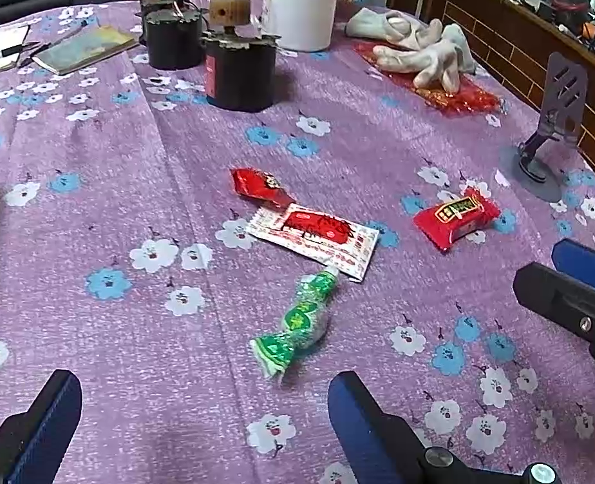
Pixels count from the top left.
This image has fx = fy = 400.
Prompt: the camera and the counter at (145,184) less than 200 mm apart? Return JSON.
Response: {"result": false}

Prompt: the camera and the green candy at (297,323) less than 120 mm apart? Return JSON.
Response: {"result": false}

Prompt: the camera and the surface at (82,312) less than 400 mm apart? Return JSON.
Response: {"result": true}

Prompt: the camera and the surface at (6,259) less than 110 mm apart? Return JSON.
Response: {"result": false}

Prompt: the camera and the surface at (246,100) less than 400 mm apart? Return JSON.
Response: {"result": true}

Prompt: the camera and the surface at (146,167) less than 100 mm apart? Return JSON.
Response: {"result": false}

Prompt: If I'm looking through this camera, how far away is the surface at (42,438) (millimeters)? Return JSON.
Response: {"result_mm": 69}

Prompt: depth of the surface at (377,465)
Use millimeters. Return JSON.
Response: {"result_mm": 81}

